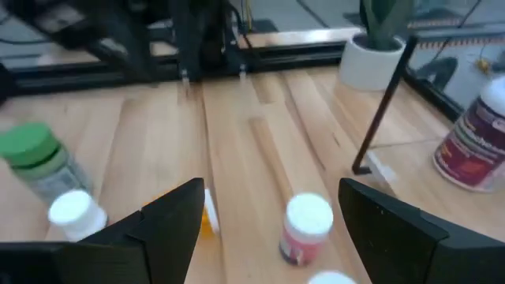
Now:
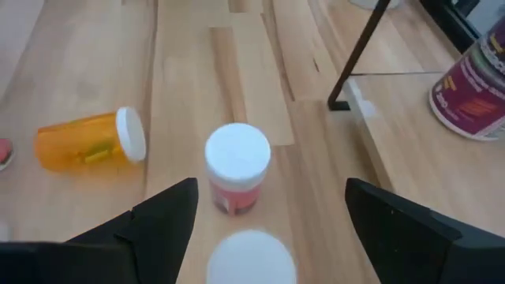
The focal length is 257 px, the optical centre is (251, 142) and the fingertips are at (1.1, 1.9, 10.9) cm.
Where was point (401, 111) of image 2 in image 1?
[413, 172]
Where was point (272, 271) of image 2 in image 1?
out of view
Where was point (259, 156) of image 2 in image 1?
[325, 217]
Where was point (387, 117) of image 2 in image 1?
[404, 178]
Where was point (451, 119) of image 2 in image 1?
[454, 176]
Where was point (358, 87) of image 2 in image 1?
[376, 156]
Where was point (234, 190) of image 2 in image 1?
[308, 243]
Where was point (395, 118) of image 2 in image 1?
[410, 178]
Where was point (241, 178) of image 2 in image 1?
[315, 233]
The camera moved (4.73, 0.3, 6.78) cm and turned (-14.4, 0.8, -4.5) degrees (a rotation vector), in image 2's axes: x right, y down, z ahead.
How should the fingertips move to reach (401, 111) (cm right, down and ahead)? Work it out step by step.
In image 1: (413, 172)
Lens distortion: small
With the camera's turn undone = (413, 172) rotated by (14.4, -0.8, 4.5) degrees = (407, 120)
Shift in y = 120 - 111 = 9 px, too small to triangulate
Depth by eye ~ 21.4 cm
Right of the camera = (x - centre x) * depth / focal length = (401 - 251) * 21.4 / 257 = 12.5 cm
Down from the camera = (y - centre y) * depth / focal length = (111 - 142) * 21.4 / 257 = -2.6 cm
Offset = (right, down, depth) - fingertips = (12.5, -2.6, 21.4) - (1.1, 1.9, 10.9) = (11.4, -4.5, 10.5) cm
Between the fingers? no
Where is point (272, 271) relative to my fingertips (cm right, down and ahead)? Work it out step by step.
In image 1: out of view, so can't triangulate
Depth by eye ~ 12.8 cm
Right of the camera = (x - centre x) * depth / focal length = (272 - 251) * 12.8 / 257 = 1.0 cm
Down from the camera = (y - centre y) * depth / focal length = (271 - 142) * 12.8 / 257 = 6.4 cm
Offset = (right, down, depth) - fingertips = (1.0, 6.4, 12.8) - (1.1, 1.9, 10.9) = (-0.1, 4.5, 1.9) cm
Between the fingers? no
